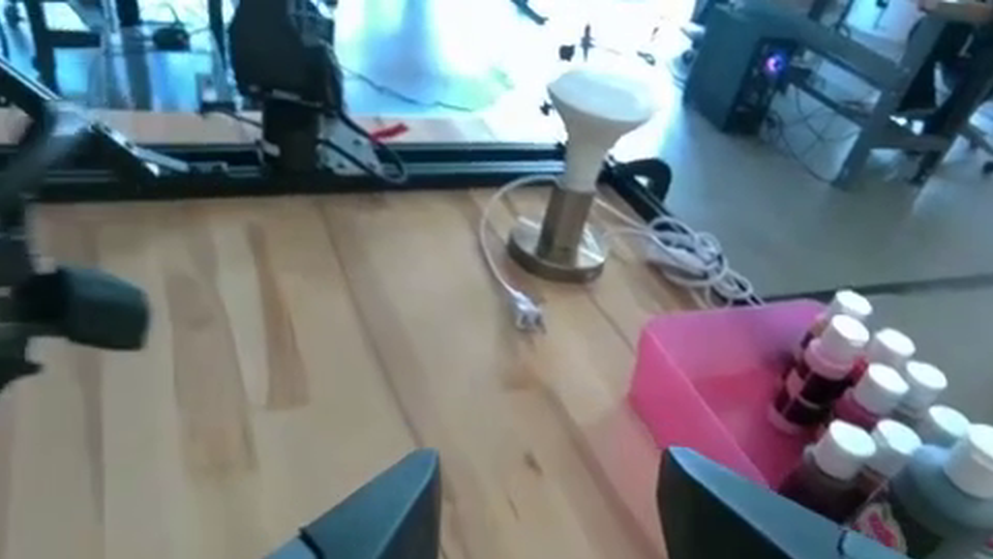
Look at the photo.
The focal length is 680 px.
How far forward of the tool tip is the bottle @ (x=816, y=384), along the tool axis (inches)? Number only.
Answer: 14.3
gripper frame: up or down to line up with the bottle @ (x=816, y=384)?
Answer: down
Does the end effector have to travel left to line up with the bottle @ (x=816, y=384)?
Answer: no
